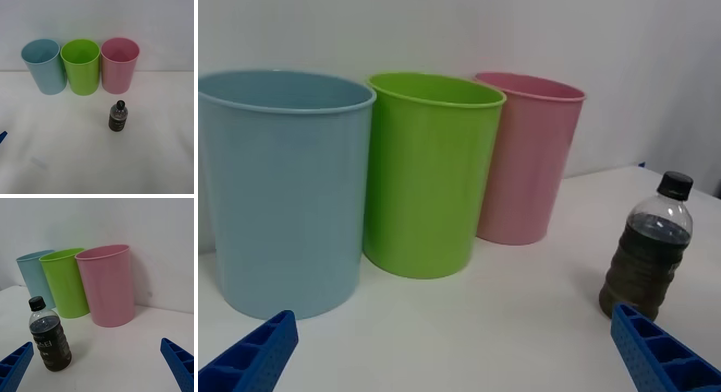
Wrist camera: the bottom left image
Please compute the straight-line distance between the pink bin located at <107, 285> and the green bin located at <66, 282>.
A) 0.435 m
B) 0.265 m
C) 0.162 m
C) 0.162 m
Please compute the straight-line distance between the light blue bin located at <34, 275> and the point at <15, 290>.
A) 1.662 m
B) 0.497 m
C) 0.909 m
B) 0.497 m
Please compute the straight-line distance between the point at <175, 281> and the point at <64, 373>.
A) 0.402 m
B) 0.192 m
A) 0.402 m
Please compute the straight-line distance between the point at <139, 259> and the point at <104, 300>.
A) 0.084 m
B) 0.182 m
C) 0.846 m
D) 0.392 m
B) 0.182 m
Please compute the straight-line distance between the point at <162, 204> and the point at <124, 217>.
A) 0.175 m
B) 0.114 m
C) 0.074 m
B) 0.114 m
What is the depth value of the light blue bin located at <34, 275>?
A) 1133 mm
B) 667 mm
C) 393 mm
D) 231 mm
B) 667 mm
